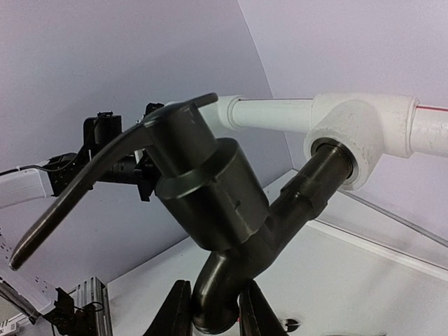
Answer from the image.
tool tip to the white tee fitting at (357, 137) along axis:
3.0 cm.
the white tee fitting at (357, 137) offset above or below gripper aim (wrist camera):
5.8 cm up.
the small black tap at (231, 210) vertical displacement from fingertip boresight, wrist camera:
4.8 cm up.
